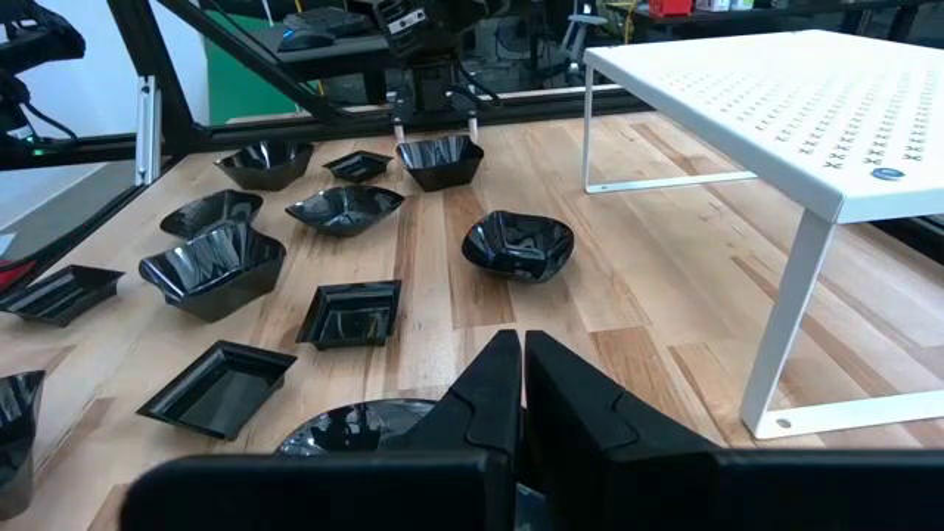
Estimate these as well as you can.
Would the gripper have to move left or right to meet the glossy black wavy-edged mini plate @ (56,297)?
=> left
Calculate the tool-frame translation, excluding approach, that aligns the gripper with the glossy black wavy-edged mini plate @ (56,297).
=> left: 13.5in; down: 3.8in
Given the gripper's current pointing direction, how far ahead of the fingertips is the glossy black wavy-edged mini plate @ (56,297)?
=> about 9.5in
